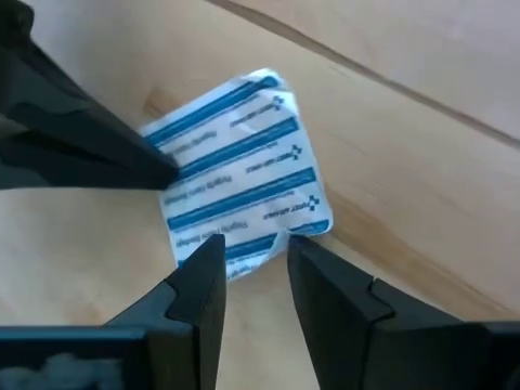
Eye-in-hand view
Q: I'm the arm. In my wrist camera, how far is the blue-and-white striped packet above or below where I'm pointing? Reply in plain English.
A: Jog 2.1cm up.
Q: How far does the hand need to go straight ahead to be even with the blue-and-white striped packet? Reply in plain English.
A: The blue-and-white striped packet: 1.5cm.
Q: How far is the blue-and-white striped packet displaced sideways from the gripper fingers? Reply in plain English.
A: 1.0cm to the left, roughly.
